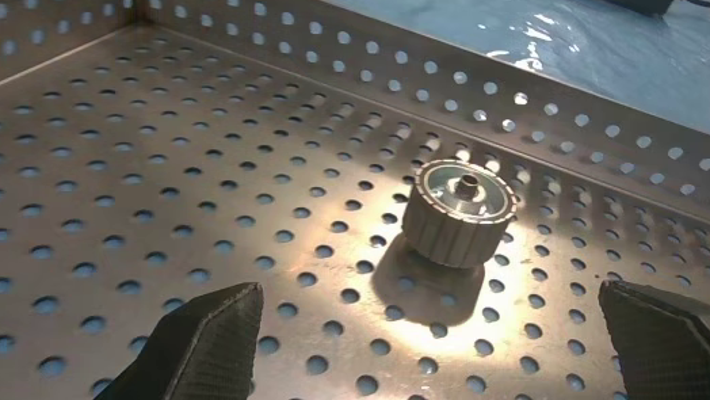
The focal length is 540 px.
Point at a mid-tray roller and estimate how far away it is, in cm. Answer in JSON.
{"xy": [457, 210], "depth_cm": 17.6}
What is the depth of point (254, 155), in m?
0.22
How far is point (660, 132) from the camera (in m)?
0.24
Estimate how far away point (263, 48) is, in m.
0.27
